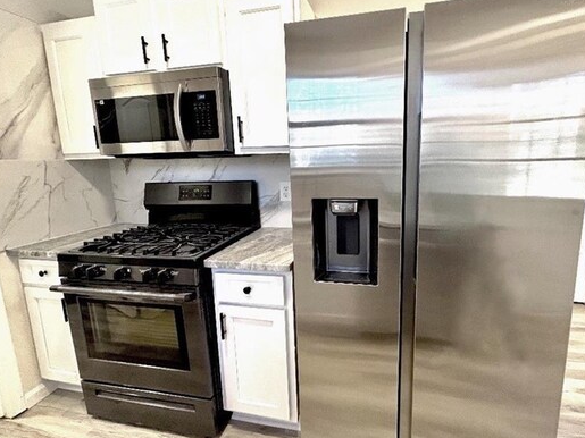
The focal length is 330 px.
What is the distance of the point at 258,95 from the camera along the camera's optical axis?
173 centimetres

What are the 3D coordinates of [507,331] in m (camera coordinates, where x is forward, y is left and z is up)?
(1.13, -0.77, -0.40)

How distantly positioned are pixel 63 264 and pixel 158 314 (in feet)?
1.88

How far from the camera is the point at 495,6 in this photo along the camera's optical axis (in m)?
0.94

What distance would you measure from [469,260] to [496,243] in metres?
0.11

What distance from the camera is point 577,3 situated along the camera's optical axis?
2.87ft

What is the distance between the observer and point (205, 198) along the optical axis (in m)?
2.20

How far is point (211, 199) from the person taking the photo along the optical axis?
2191mm

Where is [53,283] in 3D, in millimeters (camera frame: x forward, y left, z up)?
(1938, 1297, -347)

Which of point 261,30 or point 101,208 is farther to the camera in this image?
point 101,208

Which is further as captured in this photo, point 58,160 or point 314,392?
point 58,160

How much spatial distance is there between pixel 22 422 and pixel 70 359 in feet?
1.31

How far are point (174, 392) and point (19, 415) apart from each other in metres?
1.02

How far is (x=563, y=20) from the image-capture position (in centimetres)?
90

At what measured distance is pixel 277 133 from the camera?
1740 millimetres

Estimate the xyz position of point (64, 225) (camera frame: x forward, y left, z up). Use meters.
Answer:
(2.23, 1.44, -0.03)

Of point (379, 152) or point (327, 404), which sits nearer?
point (379, 152)

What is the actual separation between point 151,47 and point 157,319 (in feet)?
4.64

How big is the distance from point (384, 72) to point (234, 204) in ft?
4.35

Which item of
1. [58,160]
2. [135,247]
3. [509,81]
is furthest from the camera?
[58,160]

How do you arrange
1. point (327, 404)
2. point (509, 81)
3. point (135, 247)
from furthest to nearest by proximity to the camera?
point (135, 247)
point (327, 404)
point (509, 81)

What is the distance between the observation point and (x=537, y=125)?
97cm

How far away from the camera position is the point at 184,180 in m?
2.33
